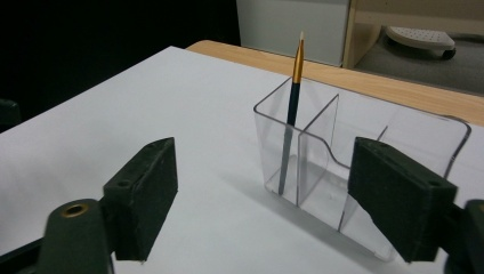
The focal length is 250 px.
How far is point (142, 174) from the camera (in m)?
0.07
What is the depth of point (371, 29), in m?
1.53
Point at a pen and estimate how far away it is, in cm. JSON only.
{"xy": [295, 104], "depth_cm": 21.3}
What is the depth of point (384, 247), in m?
0.18
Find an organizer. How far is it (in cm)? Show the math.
Position in the image: (341, 114)
Edges: (308, 211), (376, 99)
Size in the image = √((376 - 308)² + (211 - 99)²) = 131 px
True size ≈ 11.0 cm
Distance = focal length × true size / size in the image = 250 × 11.0 / 131 = 21.0 cm
